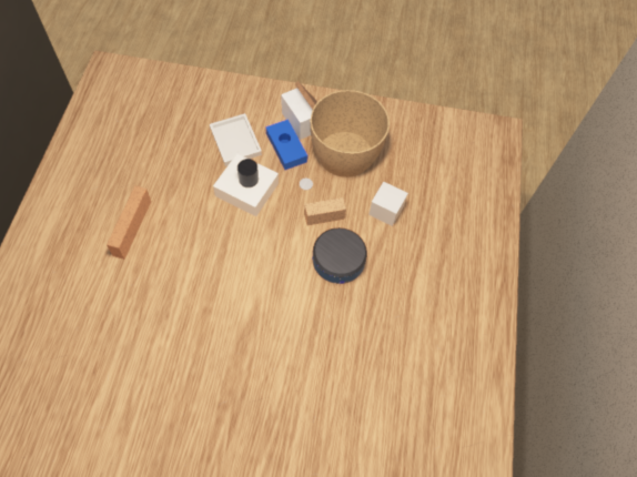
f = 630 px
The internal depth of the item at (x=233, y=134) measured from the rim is 0.9 cm.
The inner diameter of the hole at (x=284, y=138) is 2.2 cm.
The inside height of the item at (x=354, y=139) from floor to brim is 9.3 cm.
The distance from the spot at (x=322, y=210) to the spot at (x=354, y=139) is 17.7 cm.
